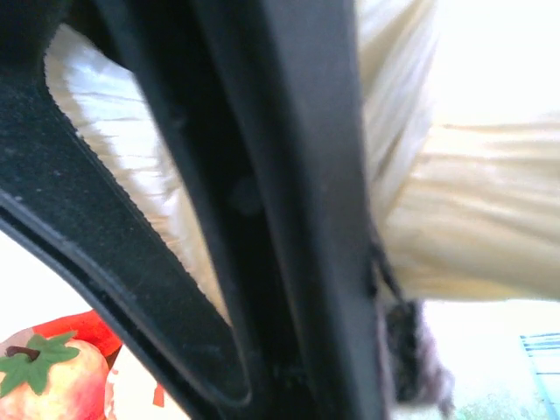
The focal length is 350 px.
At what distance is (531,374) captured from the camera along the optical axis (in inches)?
18.84

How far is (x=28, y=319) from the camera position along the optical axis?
0.842ft

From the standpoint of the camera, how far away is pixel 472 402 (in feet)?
1.330

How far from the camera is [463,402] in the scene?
0.400 meters

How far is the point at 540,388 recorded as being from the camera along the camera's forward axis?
18.90 inches

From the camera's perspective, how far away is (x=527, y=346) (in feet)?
1.670

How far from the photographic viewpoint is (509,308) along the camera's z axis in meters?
0.523

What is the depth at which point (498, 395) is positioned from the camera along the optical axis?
1.401 ft

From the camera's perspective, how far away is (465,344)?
0.438 metres
